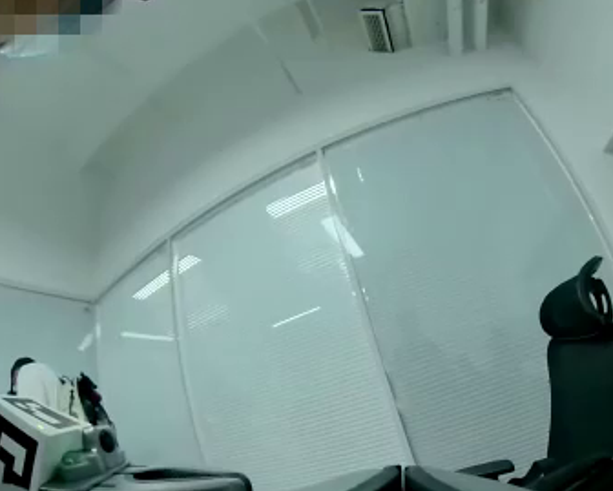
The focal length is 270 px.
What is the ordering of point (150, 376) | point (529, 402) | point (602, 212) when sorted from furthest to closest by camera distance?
point (150, 376)
point (602, 212)
point (529, 402)

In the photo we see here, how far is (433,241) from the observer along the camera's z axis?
4.004 ft

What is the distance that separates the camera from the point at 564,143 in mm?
1099

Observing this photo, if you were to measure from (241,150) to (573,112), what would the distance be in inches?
84.44

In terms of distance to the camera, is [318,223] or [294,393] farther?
[318,223]

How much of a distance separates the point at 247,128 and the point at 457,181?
1.575 m

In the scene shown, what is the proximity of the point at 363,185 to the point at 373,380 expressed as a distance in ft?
3.340

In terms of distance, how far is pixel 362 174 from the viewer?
1.563 metres

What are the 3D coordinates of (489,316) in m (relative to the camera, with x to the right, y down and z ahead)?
(0.763, 0.271, 0.963)

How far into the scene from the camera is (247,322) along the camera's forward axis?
1530mm

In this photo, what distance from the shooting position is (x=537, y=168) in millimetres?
1129

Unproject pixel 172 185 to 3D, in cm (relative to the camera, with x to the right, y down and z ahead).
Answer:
(-109.2, -51.3, 237.9)

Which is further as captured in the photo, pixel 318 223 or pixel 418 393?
pixel 318 223

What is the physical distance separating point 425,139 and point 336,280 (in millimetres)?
934

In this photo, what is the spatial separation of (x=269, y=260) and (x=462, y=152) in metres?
1.201

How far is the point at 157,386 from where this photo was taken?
1.736 m

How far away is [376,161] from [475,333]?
3.502 feet

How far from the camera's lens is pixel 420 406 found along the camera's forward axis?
94.9 centimetres

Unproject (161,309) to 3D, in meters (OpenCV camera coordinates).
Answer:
(-1.034, 0.391, 1.946)

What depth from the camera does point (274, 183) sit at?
72.25 inches

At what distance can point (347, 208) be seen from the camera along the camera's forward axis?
151.0 centimetres

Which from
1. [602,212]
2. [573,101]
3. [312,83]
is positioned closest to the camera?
[602,212]

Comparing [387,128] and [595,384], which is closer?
[595,384]
